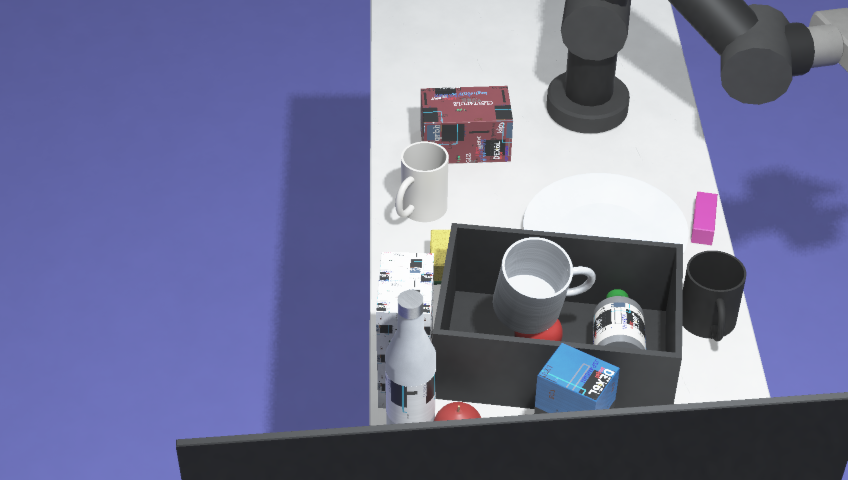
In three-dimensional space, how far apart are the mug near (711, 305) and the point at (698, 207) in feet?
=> 0.8
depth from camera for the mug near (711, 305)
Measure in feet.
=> 6.3
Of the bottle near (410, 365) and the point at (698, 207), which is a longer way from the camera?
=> point at (698, 207)
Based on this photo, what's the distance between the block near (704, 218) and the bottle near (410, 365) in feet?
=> 1.9
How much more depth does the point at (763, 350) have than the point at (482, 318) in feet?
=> 3.0
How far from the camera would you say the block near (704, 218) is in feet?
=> 6.9
